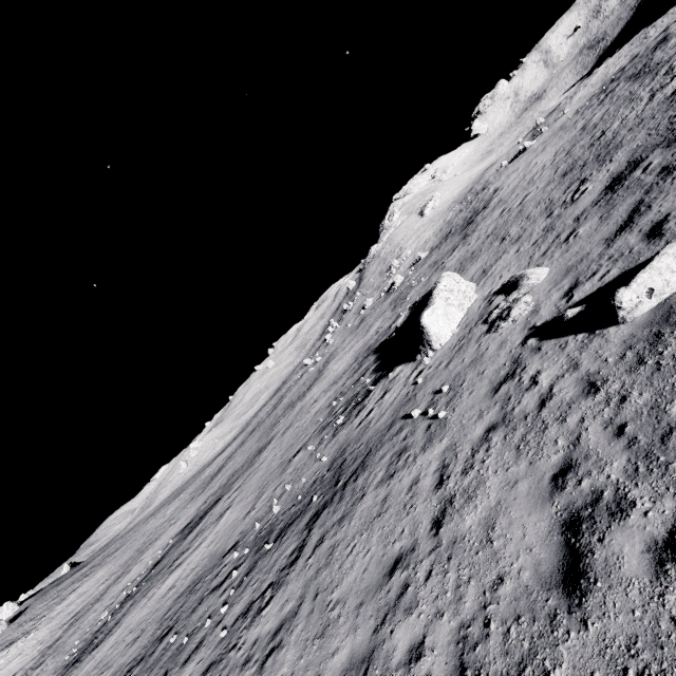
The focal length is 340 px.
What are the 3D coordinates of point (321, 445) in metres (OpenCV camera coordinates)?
(-0.95, 6.20, 19.56)

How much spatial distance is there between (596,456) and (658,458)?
3.03ft

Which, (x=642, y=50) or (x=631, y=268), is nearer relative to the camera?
(x=631, y=268)

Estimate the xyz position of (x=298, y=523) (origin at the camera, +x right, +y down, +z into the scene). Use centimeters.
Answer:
(-159, 743, 1354)

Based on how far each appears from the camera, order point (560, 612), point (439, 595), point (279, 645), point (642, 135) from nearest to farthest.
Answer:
point (560, 612)
point (439, 595)
point (279, 645)
point (642, 135)

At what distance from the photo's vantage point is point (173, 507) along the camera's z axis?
169 ft

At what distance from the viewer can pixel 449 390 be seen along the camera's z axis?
12.3 metres

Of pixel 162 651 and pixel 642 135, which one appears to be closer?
pixel 162 651

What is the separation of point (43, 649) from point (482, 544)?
52.3 metres

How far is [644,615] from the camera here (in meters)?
3.94

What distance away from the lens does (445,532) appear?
727 centimetres

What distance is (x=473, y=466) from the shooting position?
8188mm

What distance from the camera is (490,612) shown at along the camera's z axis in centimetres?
532

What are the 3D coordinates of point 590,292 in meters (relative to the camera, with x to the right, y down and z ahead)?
(7.54, -1.37, 10.07)

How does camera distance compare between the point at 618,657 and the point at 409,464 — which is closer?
the point at 618,657

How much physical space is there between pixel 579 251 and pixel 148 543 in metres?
53.2

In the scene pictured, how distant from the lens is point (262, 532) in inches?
623

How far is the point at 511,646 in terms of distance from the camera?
473 centimetres

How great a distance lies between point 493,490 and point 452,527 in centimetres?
118

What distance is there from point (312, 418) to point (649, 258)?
2320cm

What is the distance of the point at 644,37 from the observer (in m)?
49.3

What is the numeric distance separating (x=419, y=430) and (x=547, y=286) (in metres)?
7.23

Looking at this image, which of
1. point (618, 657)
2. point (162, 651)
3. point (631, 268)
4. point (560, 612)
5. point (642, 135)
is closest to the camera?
point (618, 657)
